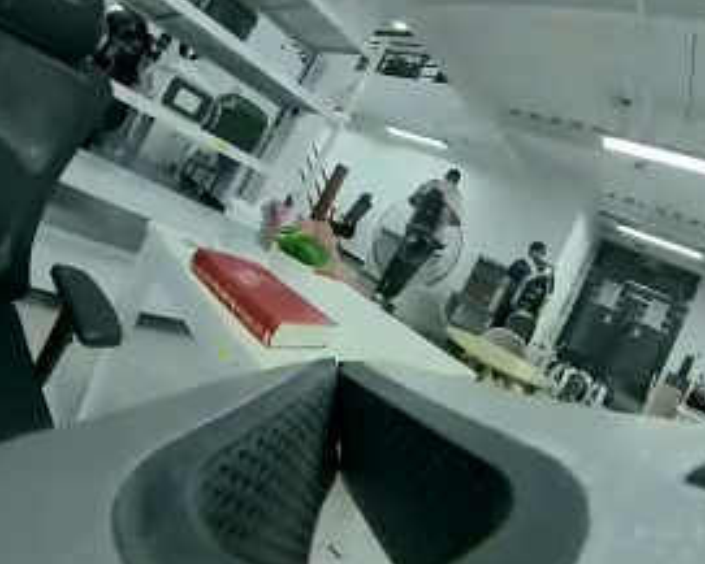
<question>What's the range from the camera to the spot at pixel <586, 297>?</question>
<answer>Close to 579.9 centimeters.</answer>
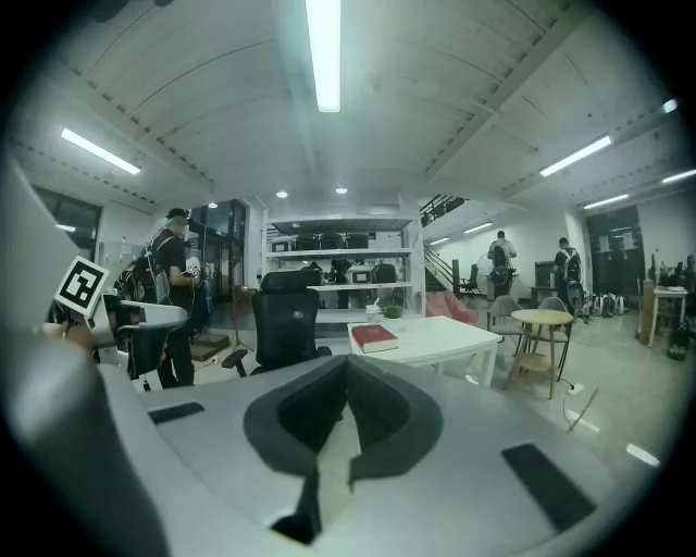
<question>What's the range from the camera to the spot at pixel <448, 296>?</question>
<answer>Close to 226.8 centimeters.</answer>
